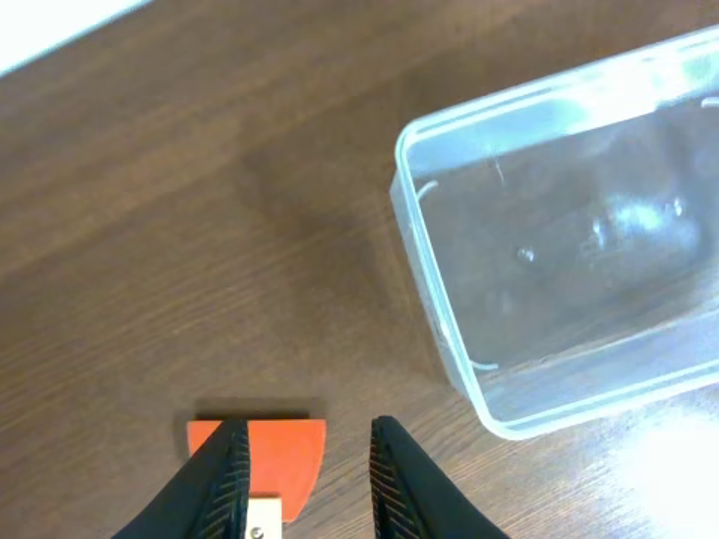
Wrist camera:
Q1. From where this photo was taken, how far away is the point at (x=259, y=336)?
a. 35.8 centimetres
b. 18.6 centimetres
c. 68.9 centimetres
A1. a

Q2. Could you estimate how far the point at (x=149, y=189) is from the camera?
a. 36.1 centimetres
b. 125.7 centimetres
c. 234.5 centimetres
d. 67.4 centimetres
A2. a

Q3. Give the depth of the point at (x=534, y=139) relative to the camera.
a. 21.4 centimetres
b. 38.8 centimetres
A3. b

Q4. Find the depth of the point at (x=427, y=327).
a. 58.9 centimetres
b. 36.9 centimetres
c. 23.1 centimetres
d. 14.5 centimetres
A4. b

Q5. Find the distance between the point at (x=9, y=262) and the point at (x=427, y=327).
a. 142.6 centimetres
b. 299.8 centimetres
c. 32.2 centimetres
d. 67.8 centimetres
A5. c

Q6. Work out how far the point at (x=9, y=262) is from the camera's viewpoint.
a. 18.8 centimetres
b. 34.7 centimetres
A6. b

